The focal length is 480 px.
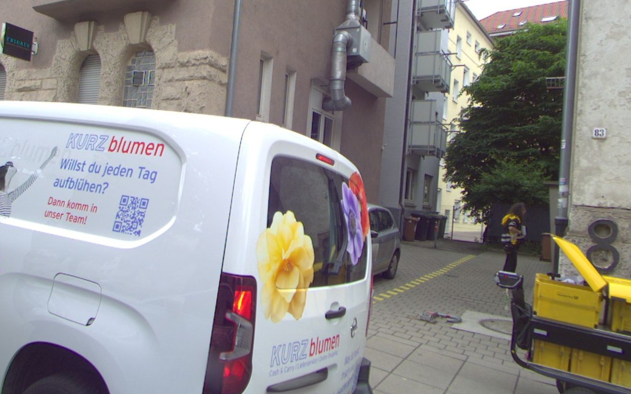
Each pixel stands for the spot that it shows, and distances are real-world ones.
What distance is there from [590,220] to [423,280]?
4.88 m

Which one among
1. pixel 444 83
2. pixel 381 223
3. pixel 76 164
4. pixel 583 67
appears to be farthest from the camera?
pixel 444 83

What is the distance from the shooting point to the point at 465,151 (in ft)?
81.3

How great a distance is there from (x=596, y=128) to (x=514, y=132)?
56.9 ft

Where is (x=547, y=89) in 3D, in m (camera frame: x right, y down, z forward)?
(10.29, -4.68, 22.88)

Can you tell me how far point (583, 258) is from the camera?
14.5ft

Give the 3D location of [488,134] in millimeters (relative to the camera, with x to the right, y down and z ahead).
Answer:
(7696, -2766, 22808)

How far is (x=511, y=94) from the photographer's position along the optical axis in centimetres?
2294

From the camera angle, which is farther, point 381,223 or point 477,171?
point 477,171

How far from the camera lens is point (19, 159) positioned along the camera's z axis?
2337 mm

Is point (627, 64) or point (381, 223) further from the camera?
point (627, 64)

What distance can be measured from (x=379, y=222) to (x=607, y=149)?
11.8 ft

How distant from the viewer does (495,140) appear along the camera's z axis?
23.2m

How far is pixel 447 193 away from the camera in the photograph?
112 feet

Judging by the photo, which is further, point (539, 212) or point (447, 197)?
point (447, 197)

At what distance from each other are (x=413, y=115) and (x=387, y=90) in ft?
19.4

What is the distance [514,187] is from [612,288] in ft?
51.4

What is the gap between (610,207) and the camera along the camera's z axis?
209 inches

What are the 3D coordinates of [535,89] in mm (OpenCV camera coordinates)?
(10096, -4840, 23568)

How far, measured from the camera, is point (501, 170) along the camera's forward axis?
19316 millimetres

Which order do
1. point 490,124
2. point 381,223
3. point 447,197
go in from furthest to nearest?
point 447,197 > point 490,124 > point 381,223

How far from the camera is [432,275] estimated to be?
1082 centimetres

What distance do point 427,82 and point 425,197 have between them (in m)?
5.62
